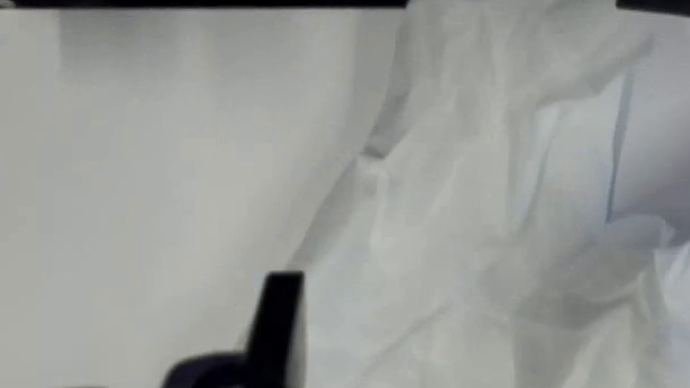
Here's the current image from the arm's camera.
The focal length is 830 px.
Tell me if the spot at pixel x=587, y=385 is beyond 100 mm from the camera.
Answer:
Yes
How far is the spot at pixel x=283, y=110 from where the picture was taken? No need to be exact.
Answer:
263 mm
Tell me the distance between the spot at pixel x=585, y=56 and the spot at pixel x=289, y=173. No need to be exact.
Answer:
96 mm
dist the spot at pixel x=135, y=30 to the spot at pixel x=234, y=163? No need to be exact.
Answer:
53 mm
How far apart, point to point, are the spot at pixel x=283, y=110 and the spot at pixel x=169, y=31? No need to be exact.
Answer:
44 mm
